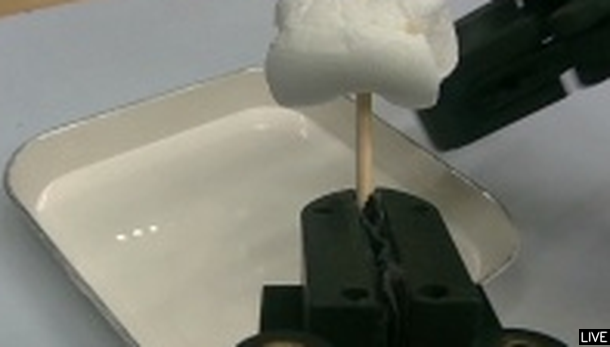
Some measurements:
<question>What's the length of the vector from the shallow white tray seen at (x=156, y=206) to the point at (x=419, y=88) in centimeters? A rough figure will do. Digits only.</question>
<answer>18</answer>
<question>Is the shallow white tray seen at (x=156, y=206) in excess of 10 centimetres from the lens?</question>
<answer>yes</answer>
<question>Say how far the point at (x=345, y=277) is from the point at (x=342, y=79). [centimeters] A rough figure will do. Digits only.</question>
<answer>3</answer>
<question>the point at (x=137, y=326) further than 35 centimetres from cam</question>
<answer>no</answer>
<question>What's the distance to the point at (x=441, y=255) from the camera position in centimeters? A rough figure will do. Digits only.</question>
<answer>9</answer>
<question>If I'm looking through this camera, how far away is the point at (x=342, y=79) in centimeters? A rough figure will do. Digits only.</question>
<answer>10</answer>
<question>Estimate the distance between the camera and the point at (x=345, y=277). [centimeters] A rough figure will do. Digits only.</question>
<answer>8</answer>
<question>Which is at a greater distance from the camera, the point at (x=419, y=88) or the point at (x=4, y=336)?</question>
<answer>point at (x=4, y=336)</answer>
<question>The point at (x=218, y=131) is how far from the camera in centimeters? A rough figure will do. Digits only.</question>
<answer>30</answer>
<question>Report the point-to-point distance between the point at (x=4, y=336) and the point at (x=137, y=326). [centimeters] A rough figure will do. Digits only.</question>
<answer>4</answer>
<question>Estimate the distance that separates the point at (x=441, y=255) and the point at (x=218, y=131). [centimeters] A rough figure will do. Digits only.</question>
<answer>23</answer>
